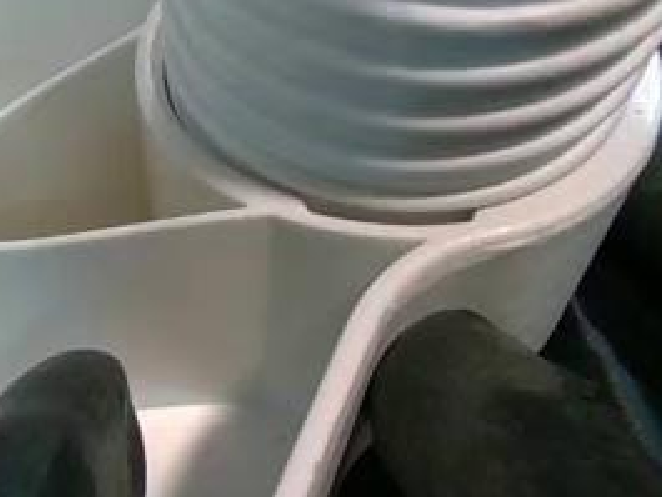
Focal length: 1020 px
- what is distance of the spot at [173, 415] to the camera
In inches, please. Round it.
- 5 in
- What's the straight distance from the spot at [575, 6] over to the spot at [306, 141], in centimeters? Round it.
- 3 cm
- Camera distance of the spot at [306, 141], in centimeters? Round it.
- 10 cm
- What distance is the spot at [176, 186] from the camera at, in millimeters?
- 114 mm
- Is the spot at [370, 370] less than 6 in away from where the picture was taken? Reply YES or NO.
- YES
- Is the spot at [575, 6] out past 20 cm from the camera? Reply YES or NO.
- NO
